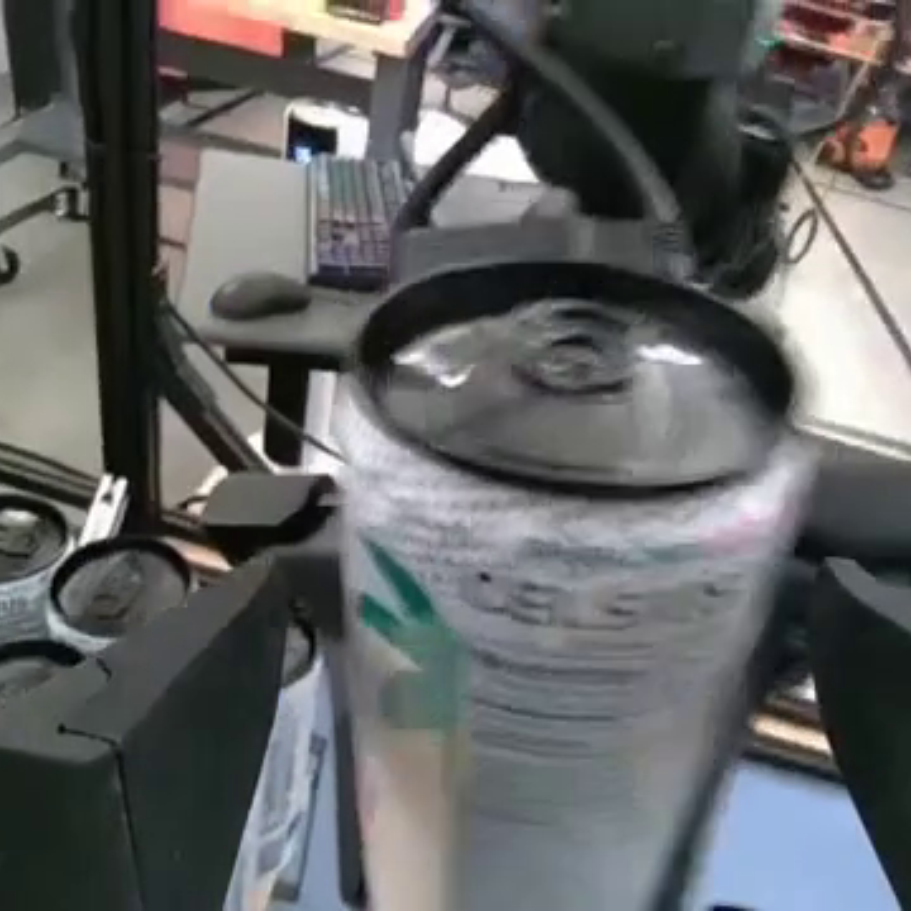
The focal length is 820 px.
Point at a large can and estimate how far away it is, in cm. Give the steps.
Location: (120, 583)
Edge pixels: (49, 623), (176, 550)
Size in pixels = sqrt((176 - 49)**2 + (623 - 550)**2) = 146 px
Physical size ~ 5.5 cm
Distance from the camera = focal length * physical size / size in pixels = 820 * 5.5 / 146 = 30.9 cm
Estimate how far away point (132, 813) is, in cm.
6.6
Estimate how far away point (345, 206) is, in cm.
121.7
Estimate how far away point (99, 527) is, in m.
0.619
